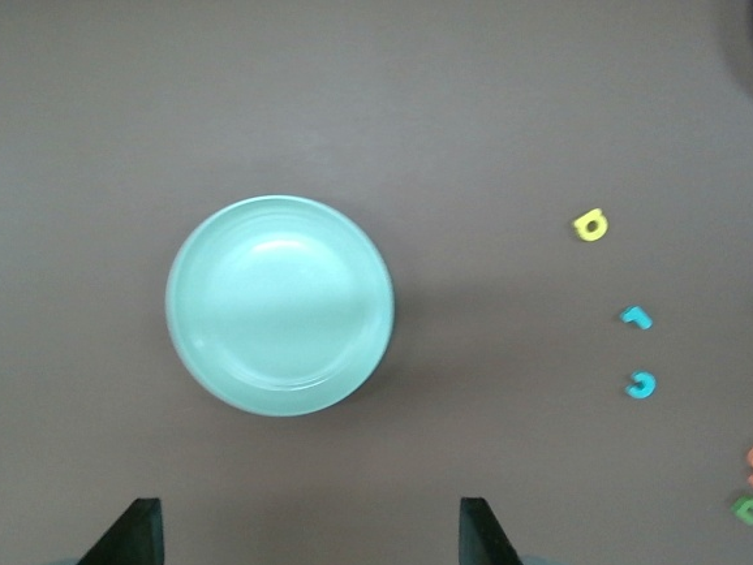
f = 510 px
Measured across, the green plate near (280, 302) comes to 19.9 centimetres.
